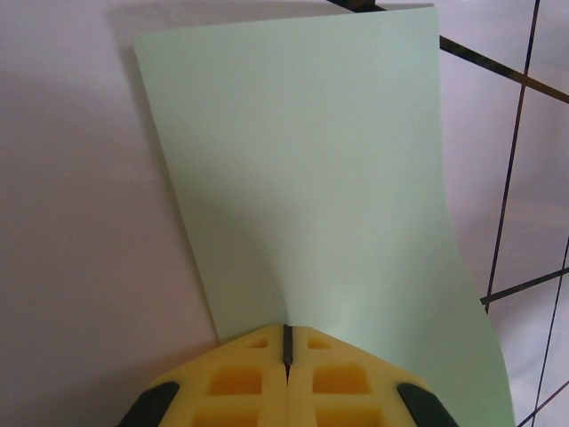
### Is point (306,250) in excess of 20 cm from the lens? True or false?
false

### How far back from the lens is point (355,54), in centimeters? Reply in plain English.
Relative to the camera, point (355,54) sits at a depth of 9.3 cm.

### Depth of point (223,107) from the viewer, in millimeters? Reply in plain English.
Point (223,107) lies at roughly 75 mm from the camera.

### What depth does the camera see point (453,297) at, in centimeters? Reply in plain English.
Looking through the camera, point (453,297) is about 14.7 cm away.

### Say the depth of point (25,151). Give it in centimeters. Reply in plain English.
The depth of point (25,151) is 5.7 cm.

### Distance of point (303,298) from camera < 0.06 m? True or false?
false

